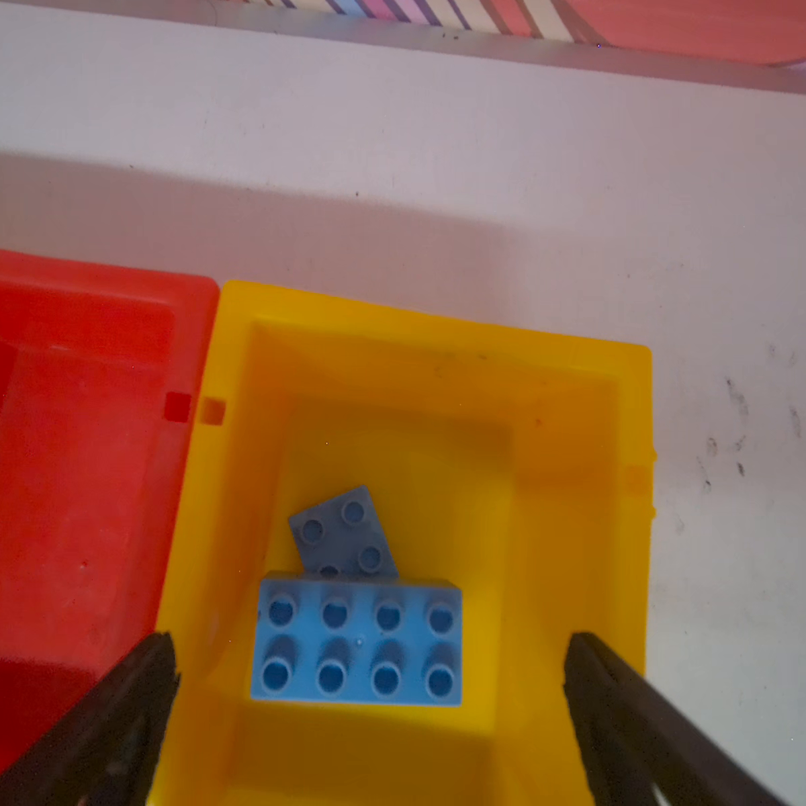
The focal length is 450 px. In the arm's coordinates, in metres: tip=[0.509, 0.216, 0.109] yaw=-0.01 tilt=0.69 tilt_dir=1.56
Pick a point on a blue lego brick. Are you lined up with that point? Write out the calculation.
Blue lego brick: at (351, 642)
Going straight down, the gripper lands at: (360, 609)
Gap right in the image ≈ -0.003 m
Gap up in the image ≈ -0.009 m
Image right, in the arm's axes = (cos(yaw), sin(yaw)) = (cos(-0.01), sin(-0.01)) = (1.000, -0.010)
Image up, in the arm's axes = (-sin(yaw), cos(yaw)) = (0.010, 1.000)
Move = gap right × image right + gap up × image up = -0.003 × (1.000, -0.010) + (-0.009) × (0.010, 1.000) = (-0.003, -0.009) m
Goal = tip + move = (0.509, 0.216) + (-0.003, -0.009) = (0.506, 0.207) m
Length of the move = √((-0.003)² + (-0.009)²) = 0.009 m
Lined up (within 0.02 m)? 0.009 < 0.02, so yes
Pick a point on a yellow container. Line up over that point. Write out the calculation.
Yellow container: at (490, 429)
Going straight down, the gripper lands at: (360, 609)
Gap right in the image ≈ 0.055 m
Gap up in the image ≈ 0.059 m
Image right, in the arm's axes = (cos(yaw), sin(yaw)) = (cos(-0.01), sin(-0.01)) = (1.000, -0.010)
Image up, in the arm's axes = (-sin(yaw), cos(yaw)) = (0.010, 1.000)
Move = gap right × image right + gap up × image up = 0.055 × (1.000, -0.010) + 0.059 × (0.010, 1.000) = (0.056, 0.058) m
Goal = tip + move = (0.509, 0.216) + (0.056, 0.058) = (0.565, 0.274) m
Length of the move = √(0.056² + 0.058²) = 0.081 m
Lined up already (within 0.02 m)? 0.081 ≥ 0.02, so no
